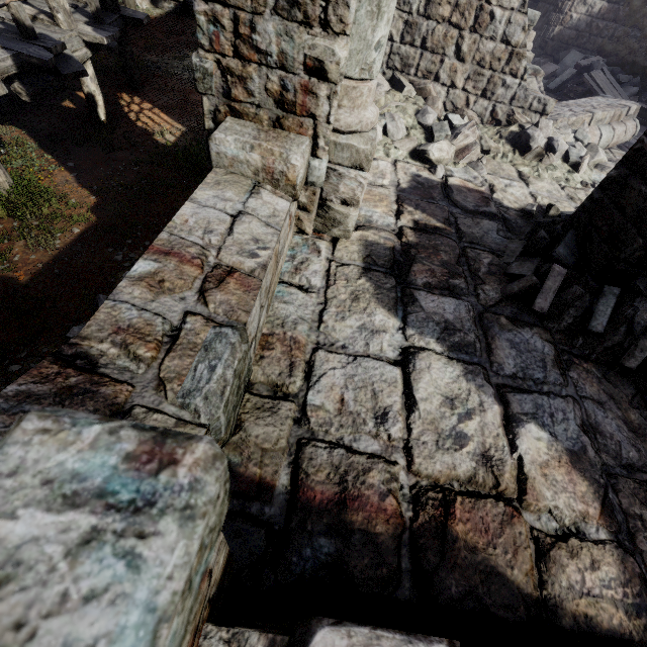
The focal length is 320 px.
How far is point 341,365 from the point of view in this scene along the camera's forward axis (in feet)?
10.2

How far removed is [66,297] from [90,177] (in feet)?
12.3

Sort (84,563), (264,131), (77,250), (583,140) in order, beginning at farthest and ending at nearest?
(583,140), (77,250), (264,131), (84,563)

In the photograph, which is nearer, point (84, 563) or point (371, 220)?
point (84, 563)

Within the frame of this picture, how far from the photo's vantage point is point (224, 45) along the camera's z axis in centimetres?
281

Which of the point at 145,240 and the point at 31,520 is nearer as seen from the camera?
the point at 31,520

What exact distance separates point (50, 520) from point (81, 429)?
0.11 metres

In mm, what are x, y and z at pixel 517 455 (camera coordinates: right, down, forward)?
(1712, 1167, 2861)

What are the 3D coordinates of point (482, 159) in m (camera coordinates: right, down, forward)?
(3.45, -3.56, 7.00)

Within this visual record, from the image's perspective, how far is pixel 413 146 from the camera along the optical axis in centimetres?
640

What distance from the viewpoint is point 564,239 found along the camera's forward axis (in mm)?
4543

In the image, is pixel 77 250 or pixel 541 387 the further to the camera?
pixel 77 250

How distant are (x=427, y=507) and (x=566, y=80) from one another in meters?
17.8

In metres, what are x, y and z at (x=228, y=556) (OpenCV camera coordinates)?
(-0.40, 0.99, 1.37)

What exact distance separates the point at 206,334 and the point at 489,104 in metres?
8.81

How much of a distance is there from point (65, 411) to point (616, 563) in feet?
12.1

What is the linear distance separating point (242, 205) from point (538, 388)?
345 cm

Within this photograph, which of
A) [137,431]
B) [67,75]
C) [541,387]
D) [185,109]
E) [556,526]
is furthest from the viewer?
[185,109]

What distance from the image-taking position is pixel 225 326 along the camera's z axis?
2.11 meters

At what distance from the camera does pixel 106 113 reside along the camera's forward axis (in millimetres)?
9086

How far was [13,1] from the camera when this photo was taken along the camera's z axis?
6.23 meters

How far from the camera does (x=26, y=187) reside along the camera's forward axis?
685 centimetres

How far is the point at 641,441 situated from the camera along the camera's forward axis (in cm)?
321
